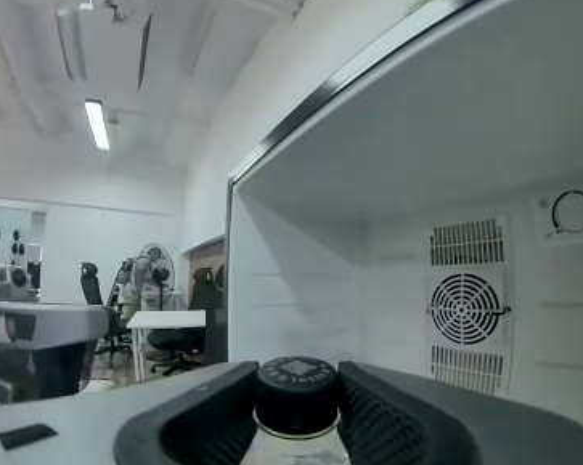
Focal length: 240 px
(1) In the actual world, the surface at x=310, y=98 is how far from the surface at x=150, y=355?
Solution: Somewhere around 3.54 m.
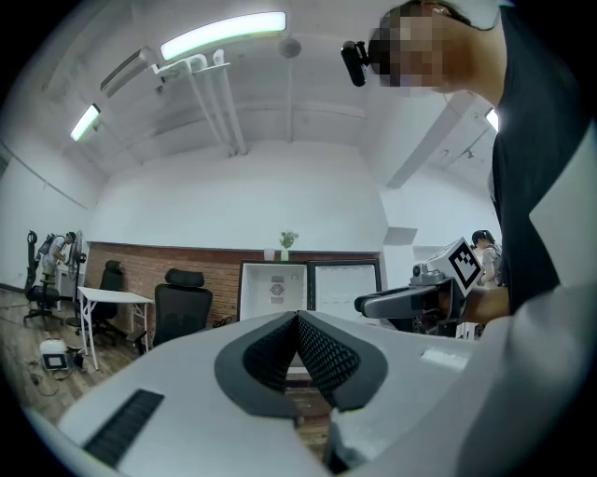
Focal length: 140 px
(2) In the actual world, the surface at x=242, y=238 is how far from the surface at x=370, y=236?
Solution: Somewhere around 1.37 m.
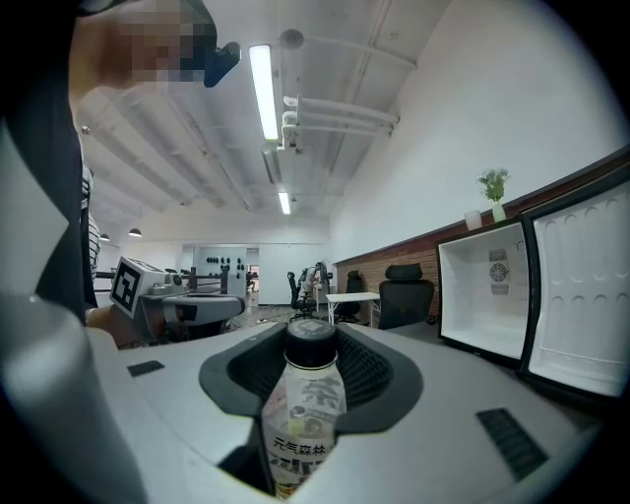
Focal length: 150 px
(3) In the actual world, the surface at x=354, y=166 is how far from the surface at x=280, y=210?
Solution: Somewhere around 3.32 m.
